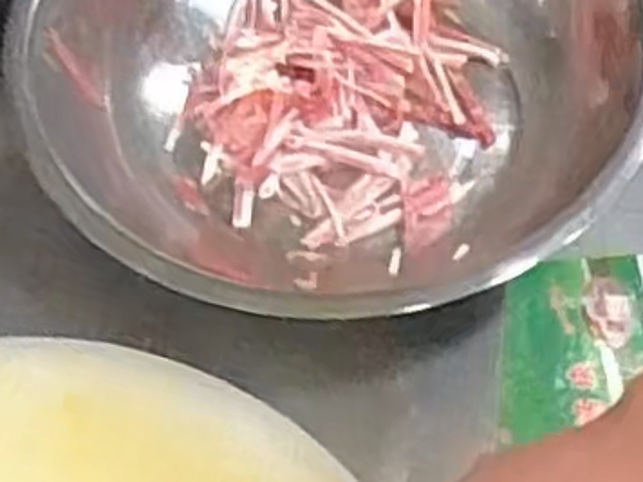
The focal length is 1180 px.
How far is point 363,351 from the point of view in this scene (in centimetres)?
69.6

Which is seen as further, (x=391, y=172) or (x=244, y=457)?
(x=391, y=172)

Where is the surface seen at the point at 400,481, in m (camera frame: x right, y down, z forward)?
(0.043, 0.132, 0.651)

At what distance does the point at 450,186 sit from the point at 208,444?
24.5 centimetres

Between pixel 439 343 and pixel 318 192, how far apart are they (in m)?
0.121

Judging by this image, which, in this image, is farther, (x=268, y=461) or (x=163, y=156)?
(x=163, y=156)

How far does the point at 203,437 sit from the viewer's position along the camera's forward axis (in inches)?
23.19

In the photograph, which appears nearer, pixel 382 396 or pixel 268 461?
pixel 268 461

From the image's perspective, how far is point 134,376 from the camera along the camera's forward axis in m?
0.610

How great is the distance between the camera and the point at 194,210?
74.0 centimetres

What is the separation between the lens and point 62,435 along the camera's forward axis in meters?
0.593

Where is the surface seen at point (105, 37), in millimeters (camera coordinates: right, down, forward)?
(-137, -130, 759)

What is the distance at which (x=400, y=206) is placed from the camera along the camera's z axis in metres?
0.728

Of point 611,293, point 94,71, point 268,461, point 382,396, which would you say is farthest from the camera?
point 611,293

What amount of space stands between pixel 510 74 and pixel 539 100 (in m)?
0.028

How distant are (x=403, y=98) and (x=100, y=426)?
29.9 centimetres

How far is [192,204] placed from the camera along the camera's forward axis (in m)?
0.744

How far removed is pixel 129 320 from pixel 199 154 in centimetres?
12.8

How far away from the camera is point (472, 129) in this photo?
30.14 inches

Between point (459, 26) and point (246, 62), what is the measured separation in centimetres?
15.3

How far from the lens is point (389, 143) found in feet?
2.425

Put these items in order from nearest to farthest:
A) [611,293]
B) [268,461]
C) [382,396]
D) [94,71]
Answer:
[268,461]
[382,396]
[94,71]
[611,293]

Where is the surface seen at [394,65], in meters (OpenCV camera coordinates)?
(0.048, -0.114, 0.766)
